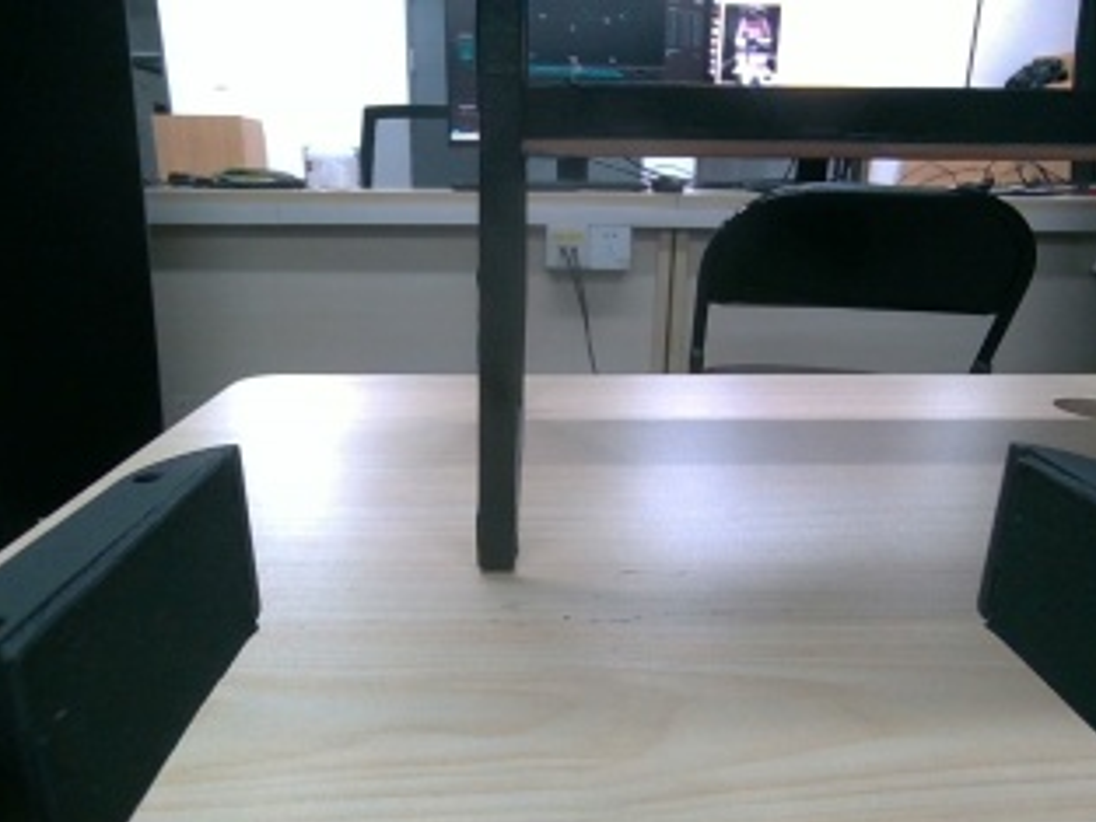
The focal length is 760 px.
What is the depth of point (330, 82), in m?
3.796
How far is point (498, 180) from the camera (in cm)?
19.9
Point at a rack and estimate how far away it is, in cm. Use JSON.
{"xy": [498, 299], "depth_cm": 21.0}
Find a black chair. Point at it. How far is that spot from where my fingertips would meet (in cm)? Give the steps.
Where the fingertips would meet: pixel (607, 471), depth ≈ 11.4 cm
Black chair: pixel (849, 281), depth ≈ 102.0 cm
Forward = object depth - fingertip depth = 102.0 - 11.4 = 90.6 cm
Right of the fingertips ≈ 40.2 cm
Down from the fingertips ≈ -19.5 cm
Straight-line distance = √(forward² + right² + down²) = √(90.6² + 40.2² + (-19.5)²) = 101.0 cm
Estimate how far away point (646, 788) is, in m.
0.182
